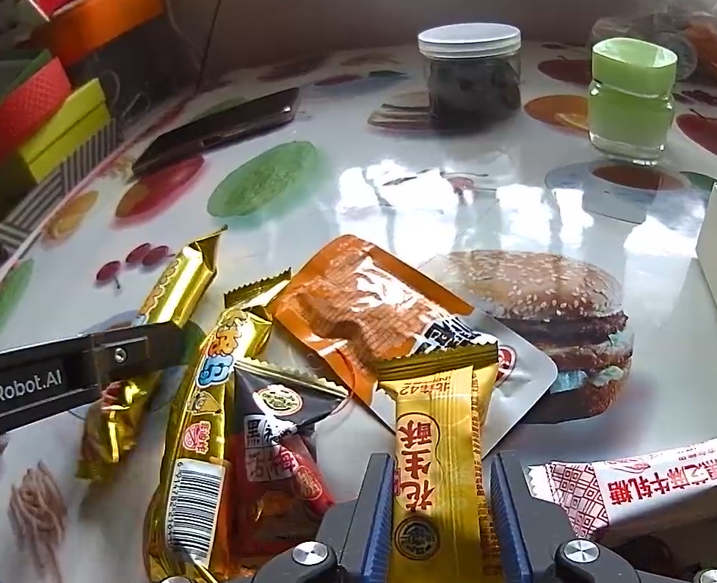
Identify whichever of the orange pouch at column 368, row 312 and the spot at pixel column 195, row 222 lies farther from the camera.
Answer: The spot at pixel column 195, row 222.
Which object has the greater depth, the yellow peanut-crisp packet at column 441, row 429 or the spot at pixel column 339, row 245?
Answer: The spot at pixel column 339, row 245.
Which object lies further away from the lens, the spot at pixel column 514, row 368 or the white-red bar at column 661, row 488?
Answer: The spot at pixel column 514, row 368.
